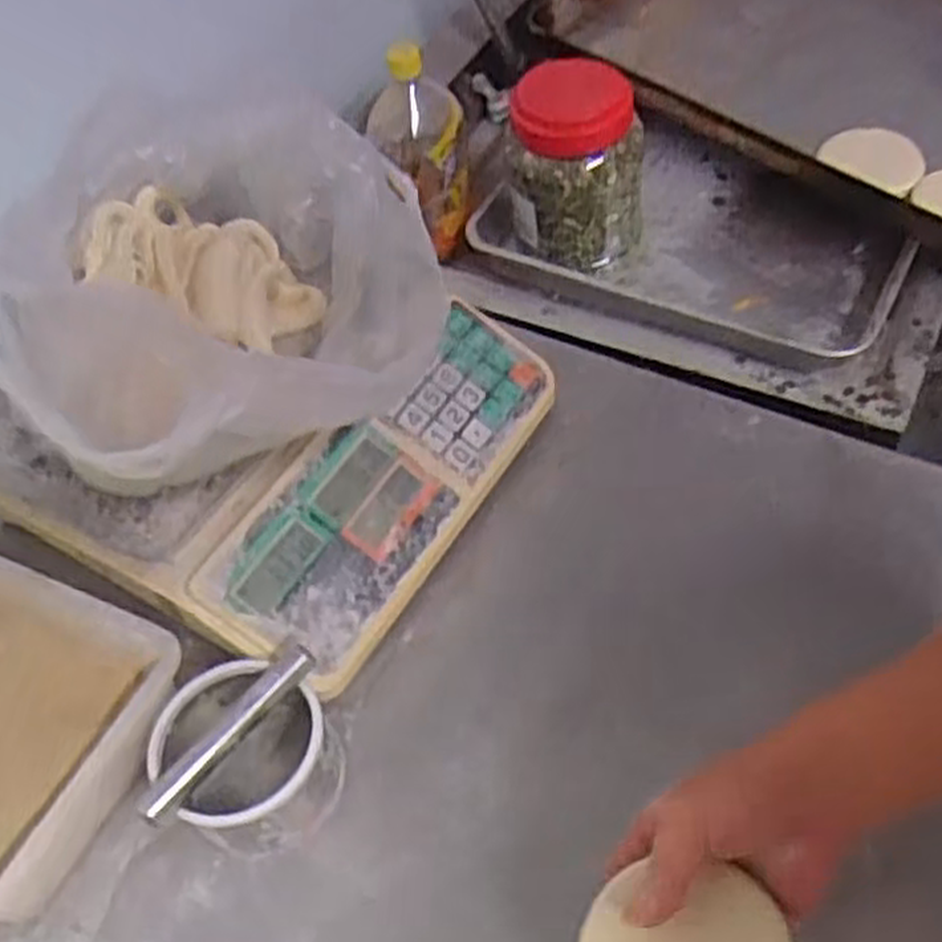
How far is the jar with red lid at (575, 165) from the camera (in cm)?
90.6
